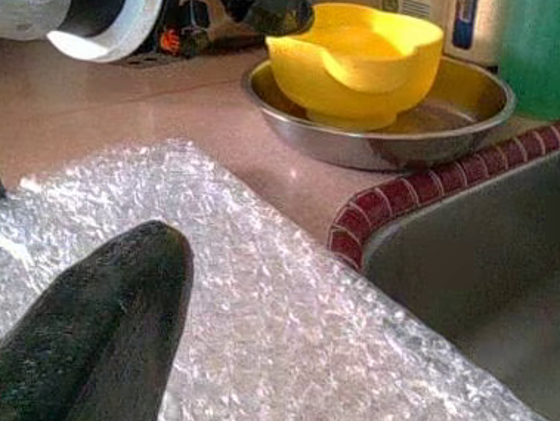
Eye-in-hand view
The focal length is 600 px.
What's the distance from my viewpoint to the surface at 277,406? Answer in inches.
6.4 in
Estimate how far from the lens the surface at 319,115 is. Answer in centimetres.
34.3 cm
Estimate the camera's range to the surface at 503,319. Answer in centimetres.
39.9 cm
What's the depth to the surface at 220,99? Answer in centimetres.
41.1 cm
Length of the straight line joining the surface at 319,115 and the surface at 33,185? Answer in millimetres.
156 mm
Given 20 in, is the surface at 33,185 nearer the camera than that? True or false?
true
